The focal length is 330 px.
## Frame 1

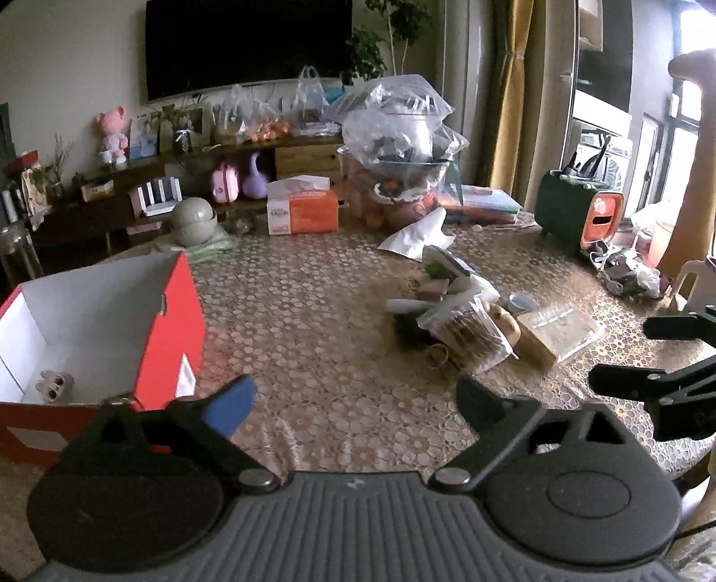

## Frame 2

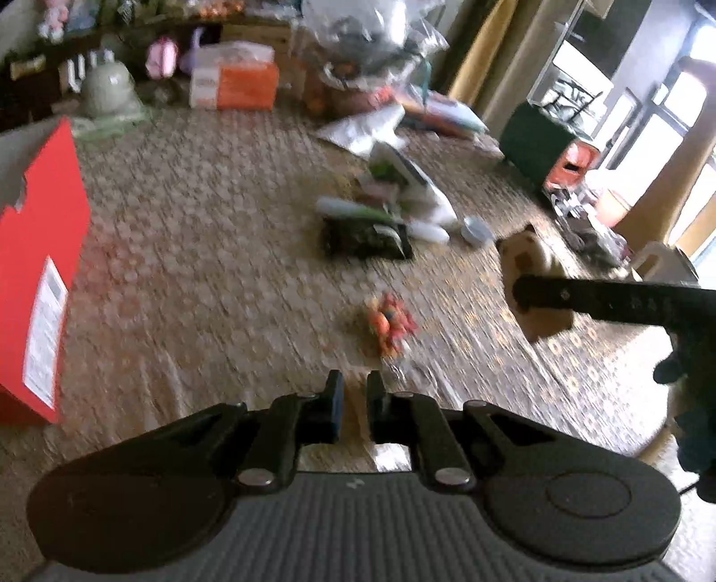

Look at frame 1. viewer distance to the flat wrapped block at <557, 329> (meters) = 0.365
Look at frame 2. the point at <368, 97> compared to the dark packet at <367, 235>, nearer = dark packet at <367, 235>
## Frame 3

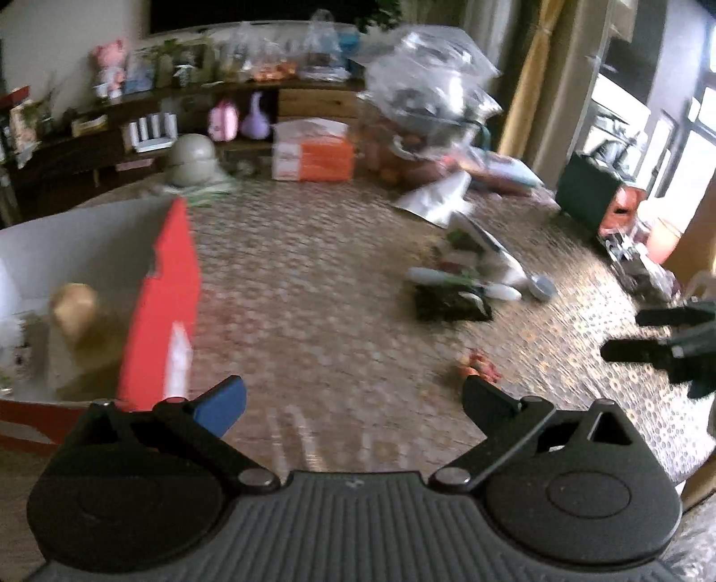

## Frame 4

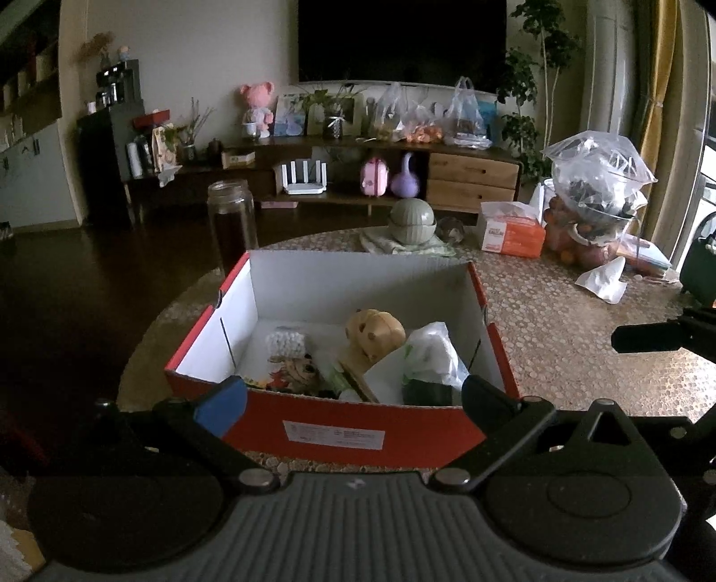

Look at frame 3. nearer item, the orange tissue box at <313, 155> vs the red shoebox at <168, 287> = red shoebox
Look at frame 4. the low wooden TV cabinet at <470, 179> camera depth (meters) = 1.635
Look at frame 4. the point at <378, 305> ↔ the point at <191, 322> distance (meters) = 0.273
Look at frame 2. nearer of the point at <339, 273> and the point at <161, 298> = point at <161, 298>
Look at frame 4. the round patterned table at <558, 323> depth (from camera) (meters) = 0.458
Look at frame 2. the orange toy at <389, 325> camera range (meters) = 0.255
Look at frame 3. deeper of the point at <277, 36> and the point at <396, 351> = point at <277, 36>
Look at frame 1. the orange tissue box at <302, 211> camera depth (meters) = 0.589
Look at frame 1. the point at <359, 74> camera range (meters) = 1.545
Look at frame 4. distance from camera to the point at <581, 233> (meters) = 0.570
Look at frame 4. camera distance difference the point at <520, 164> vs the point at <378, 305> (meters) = 1.121
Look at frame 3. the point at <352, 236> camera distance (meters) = 0.439
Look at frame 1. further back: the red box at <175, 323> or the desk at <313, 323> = desk
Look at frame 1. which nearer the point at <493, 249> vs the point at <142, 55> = point at <493, 249>
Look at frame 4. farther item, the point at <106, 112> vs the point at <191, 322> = point at <106, 112>
